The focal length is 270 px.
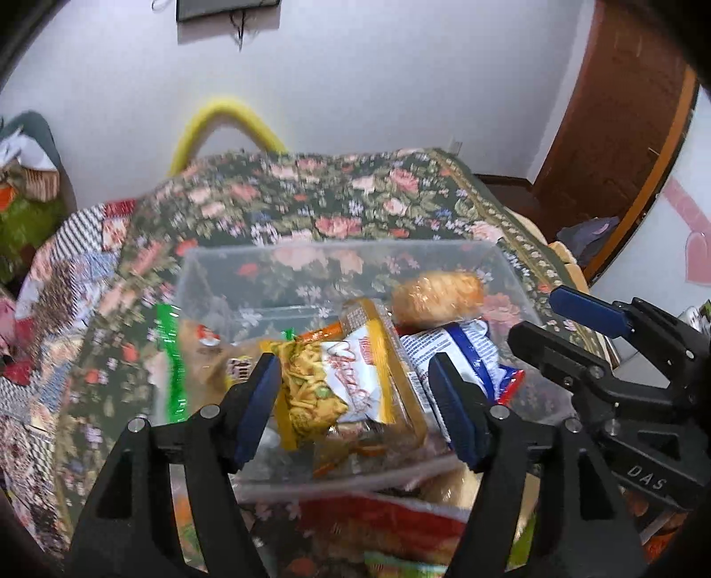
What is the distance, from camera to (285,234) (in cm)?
29.0

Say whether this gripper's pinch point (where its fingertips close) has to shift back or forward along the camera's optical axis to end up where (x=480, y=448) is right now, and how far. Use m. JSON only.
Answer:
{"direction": "back", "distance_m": 0.068}

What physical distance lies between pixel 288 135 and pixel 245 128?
0.208m

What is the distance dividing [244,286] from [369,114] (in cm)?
125.5

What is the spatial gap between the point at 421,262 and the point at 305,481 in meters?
0.176

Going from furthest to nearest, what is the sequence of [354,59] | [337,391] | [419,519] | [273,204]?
[354,59] → [273,204] → [337,391] → [419,519]

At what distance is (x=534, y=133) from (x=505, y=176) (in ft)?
1.437

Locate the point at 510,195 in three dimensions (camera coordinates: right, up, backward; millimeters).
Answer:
(1118, 672, -1678)

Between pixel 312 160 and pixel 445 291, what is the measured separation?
47.9cm

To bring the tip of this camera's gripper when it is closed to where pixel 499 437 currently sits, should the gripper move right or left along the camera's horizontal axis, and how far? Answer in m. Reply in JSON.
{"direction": "right", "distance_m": 0.041}

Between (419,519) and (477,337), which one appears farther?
(477,337)

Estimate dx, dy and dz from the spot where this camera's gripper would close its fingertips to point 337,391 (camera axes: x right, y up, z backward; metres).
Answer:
(-0.010, -0.024, -0.017)

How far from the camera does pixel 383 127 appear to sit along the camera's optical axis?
47.53 inches

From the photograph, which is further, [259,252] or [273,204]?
[273,204]

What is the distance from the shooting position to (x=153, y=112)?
72.5 cm

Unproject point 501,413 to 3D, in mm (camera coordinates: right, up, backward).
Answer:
(45, -39, -70)

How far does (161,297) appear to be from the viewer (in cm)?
22.3

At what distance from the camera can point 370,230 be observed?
0.334 m

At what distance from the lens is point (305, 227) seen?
1.013 ft

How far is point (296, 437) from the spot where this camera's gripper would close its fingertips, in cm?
6.2

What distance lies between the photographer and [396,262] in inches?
8.33

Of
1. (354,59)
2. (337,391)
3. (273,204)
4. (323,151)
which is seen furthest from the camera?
(323,151)

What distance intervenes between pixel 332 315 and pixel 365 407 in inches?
4.22

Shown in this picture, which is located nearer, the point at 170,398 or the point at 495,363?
the point at 170,398

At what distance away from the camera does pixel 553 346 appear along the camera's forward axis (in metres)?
0.094

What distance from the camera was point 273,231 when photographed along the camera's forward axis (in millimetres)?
288

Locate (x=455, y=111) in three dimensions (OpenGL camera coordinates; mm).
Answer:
(551, 977, -1215)
